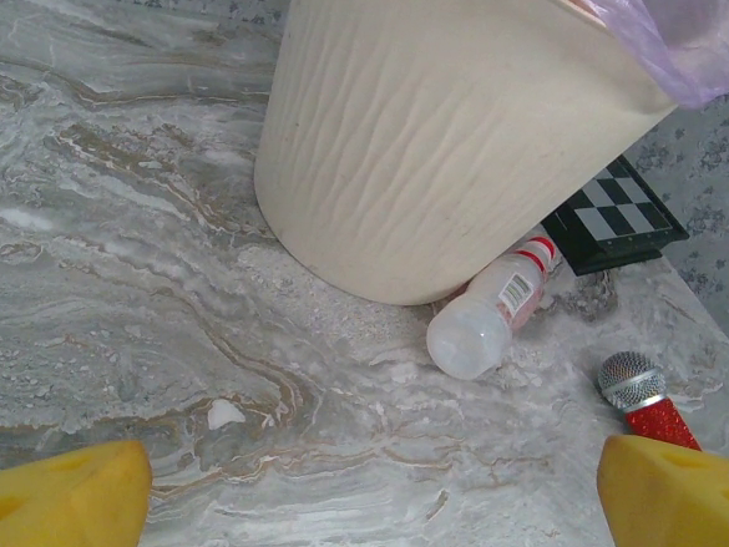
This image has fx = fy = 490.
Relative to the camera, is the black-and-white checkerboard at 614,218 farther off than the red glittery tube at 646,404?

Yes.

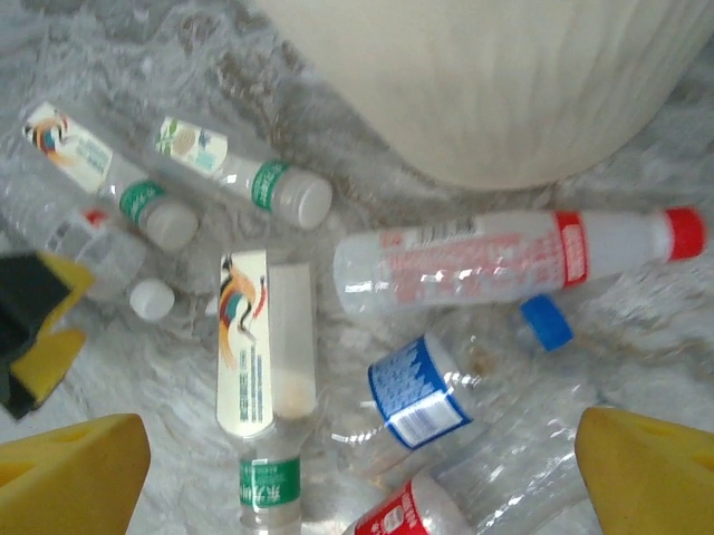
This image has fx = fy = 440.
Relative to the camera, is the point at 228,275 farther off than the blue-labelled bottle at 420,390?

Yes.

